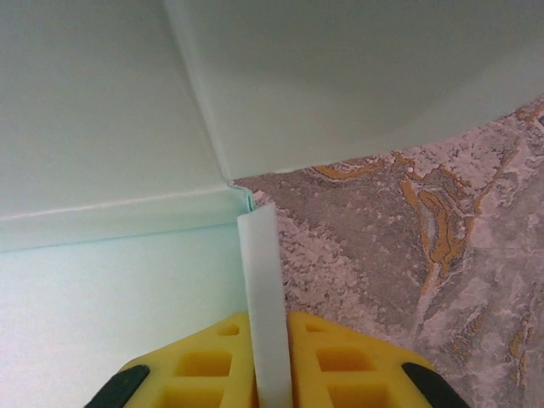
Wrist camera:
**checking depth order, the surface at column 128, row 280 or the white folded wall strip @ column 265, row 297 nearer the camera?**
the white folded wall strip @ column 265, row 297

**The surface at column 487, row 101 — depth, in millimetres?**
about 106 millimetres

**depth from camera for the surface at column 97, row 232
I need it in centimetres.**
about 10.1 centimetres

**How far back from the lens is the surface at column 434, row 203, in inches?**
about 4.1 inches

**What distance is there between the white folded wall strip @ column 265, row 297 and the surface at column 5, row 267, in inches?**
about 3.5 inches

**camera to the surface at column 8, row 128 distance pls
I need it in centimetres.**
about 10.1 centimetres

